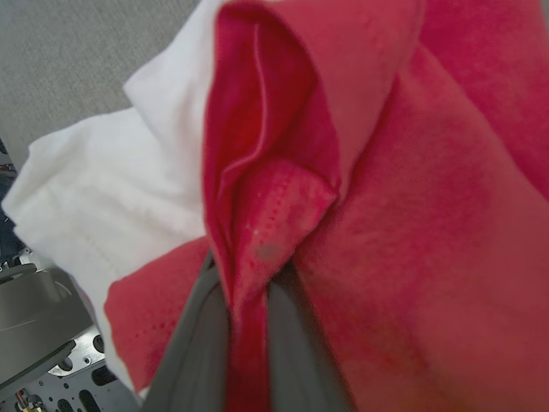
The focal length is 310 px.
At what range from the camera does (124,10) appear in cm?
12.1

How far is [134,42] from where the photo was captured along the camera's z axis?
0.397ft

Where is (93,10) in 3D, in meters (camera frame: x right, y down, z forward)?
(-0.080, -0.087, 0.125)

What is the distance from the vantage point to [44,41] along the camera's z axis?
134 millimetres

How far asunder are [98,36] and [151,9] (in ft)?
0.096

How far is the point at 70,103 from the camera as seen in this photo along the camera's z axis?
0.133 metres

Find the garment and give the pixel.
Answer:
(438, 232)

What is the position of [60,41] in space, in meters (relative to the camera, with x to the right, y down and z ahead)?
(-0.100, -0.078, 0.131)

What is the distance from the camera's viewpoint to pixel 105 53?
0.126 m

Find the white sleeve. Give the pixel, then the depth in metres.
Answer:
(106, 190), 0.128 metres

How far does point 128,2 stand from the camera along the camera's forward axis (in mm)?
121

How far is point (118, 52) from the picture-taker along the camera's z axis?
4.87 inches

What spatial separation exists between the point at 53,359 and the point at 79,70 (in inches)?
10.80

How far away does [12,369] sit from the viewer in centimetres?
23.6
